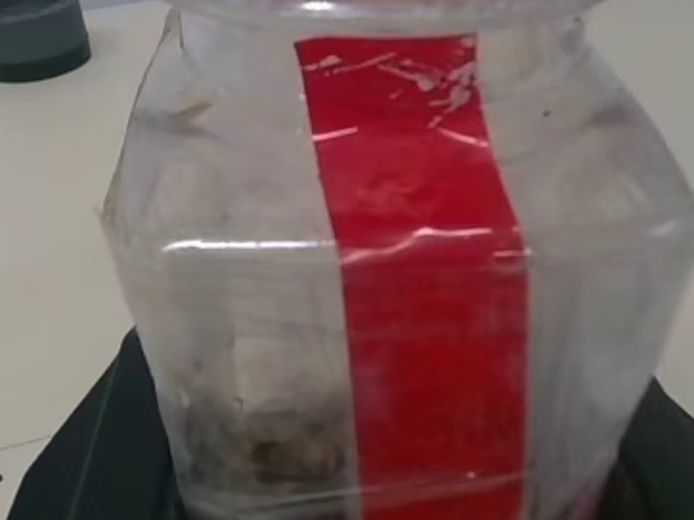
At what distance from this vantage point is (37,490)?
0.062 m

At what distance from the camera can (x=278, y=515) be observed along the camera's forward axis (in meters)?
0.063

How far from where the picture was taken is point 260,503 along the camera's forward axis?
0.205 ft

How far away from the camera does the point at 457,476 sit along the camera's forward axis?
0.204 feet
